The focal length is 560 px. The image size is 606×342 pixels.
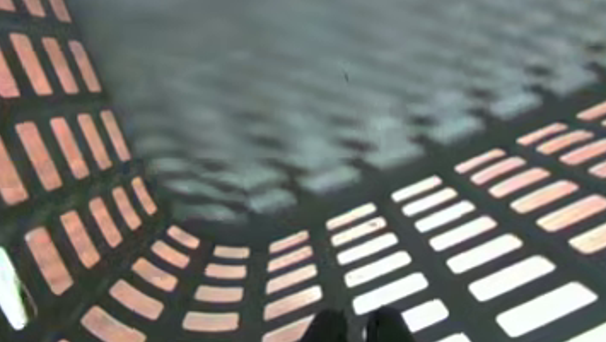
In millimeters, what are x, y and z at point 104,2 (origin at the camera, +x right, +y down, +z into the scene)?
(-101, -86, 289)

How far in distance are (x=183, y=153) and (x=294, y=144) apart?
0.192ft

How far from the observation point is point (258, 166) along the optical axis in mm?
303

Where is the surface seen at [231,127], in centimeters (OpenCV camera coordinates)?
(-3.7, -2.3, 29.9)

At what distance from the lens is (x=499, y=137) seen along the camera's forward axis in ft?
0.99

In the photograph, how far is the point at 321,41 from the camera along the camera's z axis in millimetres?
296

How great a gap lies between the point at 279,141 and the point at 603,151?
162 mm

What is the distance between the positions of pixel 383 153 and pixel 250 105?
0.250 ft

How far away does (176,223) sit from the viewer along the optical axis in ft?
1.04

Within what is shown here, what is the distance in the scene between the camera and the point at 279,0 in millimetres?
293

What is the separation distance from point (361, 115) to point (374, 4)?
6.1cm

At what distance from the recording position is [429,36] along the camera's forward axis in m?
0.30

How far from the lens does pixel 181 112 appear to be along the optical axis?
0.30 m

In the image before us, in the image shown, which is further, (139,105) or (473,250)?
(139,105)

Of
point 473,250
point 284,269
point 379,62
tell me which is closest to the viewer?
point 473,250

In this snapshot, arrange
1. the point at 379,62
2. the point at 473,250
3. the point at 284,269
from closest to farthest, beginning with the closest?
the point at 473,250 < the point at 284,269 < the point at 379,62

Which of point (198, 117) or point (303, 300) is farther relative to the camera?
point (198, 117)

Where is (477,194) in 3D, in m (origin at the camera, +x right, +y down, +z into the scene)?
(0.084, 0.011, 0.260)

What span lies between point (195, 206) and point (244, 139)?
0.04 metres

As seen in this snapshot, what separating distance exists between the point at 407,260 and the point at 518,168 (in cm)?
8.2

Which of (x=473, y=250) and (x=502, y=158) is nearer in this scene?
(x=473, y=250)

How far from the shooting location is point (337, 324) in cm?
8.7

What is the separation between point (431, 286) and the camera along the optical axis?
0.672ft
